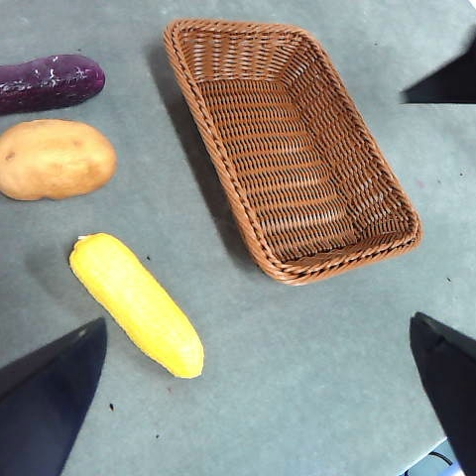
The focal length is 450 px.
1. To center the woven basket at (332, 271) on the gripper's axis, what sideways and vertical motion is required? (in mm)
61 to the right, then 88 down
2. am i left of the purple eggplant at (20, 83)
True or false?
False.
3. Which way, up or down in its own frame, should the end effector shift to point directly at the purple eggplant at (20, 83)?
up
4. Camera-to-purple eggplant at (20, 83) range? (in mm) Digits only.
385
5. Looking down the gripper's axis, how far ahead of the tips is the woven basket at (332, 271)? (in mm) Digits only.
234
